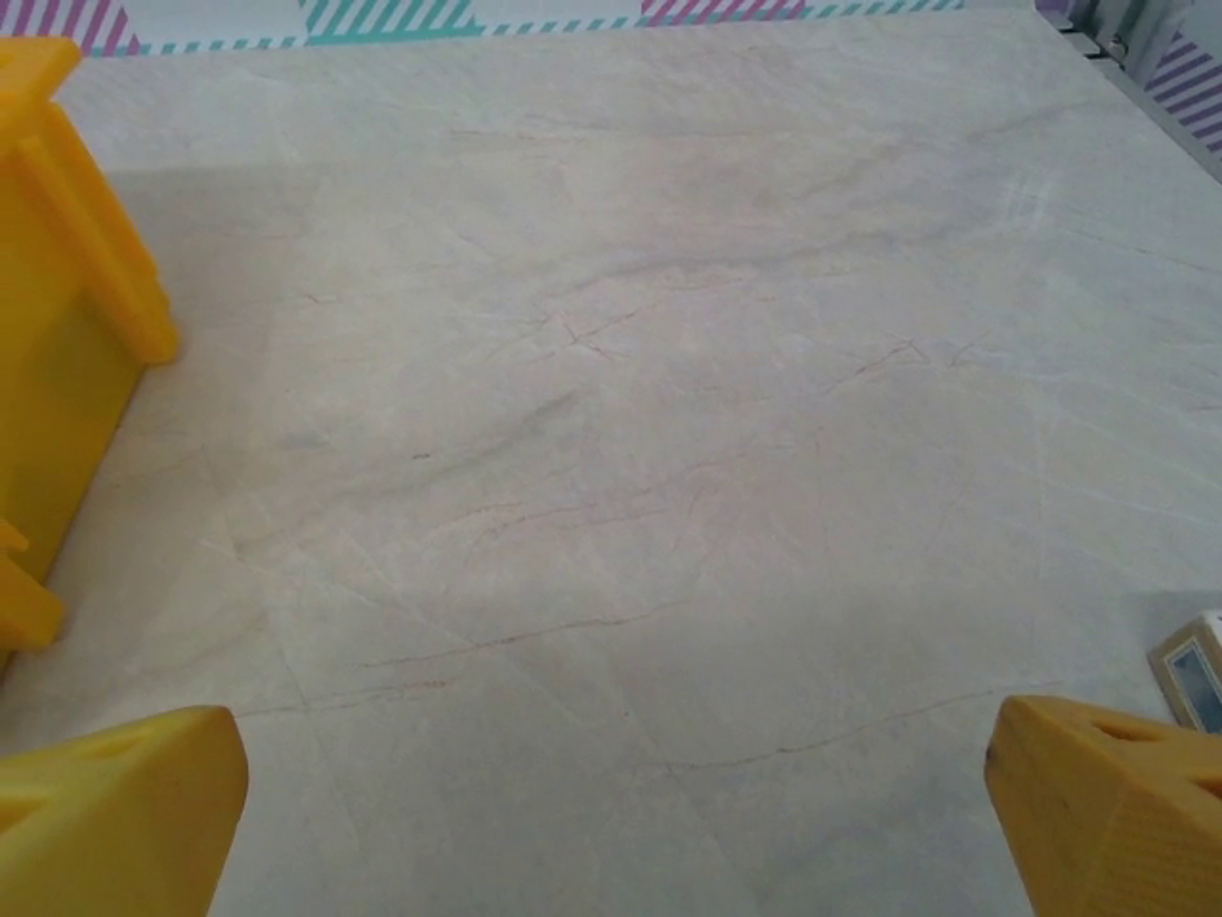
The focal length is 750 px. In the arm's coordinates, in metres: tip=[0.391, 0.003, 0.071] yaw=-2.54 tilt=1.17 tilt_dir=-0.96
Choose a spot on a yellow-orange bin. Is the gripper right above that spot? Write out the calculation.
Yellow-orange bin: at (86, 323)
Spot straight below the gripper: (616, 859)
Gap right in the image: about -0.134 m
Gap up in the image: about 0.116 m
Image right, in the arm's axes = (cos(yaw), sin(yaw)) = (cos(-2.54), sin(-2.54)) = (-0.824, -0.566)
Image up, in the arm's axes = (-sin(yaw), cos(yaw)) = (0.566, -0.824)
Move = gap right * image right + gap up * image up = -0.134 * (-0.824, -0.566) + 0.116 * (0.566, -0.824) = (0.176, -0.020) m
New position = tip + move = (0.391, 0.003) + (0.176, -0.020) = (0.567, -0.017) m
Length of the move = sqrt(0.176^2 + (-0.020)^2) = 0.177 m
Lined up (within 0.02 m)? 0.177 >= 0.02, so no
